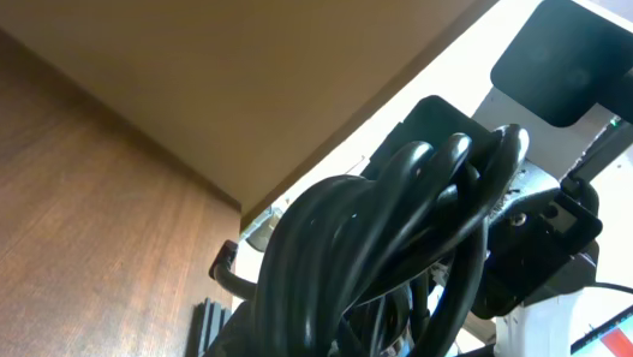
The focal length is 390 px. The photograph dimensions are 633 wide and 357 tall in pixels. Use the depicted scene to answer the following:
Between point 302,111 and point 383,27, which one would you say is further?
point 302,111

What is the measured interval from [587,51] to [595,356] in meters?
1.415

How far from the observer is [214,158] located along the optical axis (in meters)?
0.856

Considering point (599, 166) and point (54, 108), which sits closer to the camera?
point (599, 166)

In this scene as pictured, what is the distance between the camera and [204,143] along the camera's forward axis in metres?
0.838

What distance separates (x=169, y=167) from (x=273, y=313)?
780 millimetres

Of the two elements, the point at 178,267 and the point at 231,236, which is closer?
the point at 178,267

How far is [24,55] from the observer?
68.7 centimetres

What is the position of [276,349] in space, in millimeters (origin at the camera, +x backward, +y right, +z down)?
(-71, -7, 32)

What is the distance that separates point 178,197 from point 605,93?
691 mm

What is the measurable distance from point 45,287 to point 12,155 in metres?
0.212

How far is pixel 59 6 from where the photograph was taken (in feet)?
2.279

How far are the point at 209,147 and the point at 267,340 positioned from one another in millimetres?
810

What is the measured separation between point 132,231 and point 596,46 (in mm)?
590

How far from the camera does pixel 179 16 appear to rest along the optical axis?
72.5cm

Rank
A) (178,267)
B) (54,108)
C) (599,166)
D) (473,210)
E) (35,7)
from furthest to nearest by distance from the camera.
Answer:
(35,7)
(54,108)
(178,267)
(599,166)
(473,210)

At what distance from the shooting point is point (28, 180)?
1.632 feet

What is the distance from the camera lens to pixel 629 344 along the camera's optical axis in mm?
1219

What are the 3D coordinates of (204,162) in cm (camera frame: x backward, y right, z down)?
(-85.7, -24.9, -3.5)

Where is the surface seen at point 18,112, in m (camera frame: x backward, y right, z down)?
(-0.574, -0.460, -0.102)

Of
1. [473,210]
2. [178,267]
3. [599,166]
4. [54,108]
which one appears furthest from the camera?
[54,108]

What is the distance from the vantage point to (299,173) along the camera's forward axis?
0.886 meters

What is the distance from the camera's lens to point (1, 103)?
561 millimetres
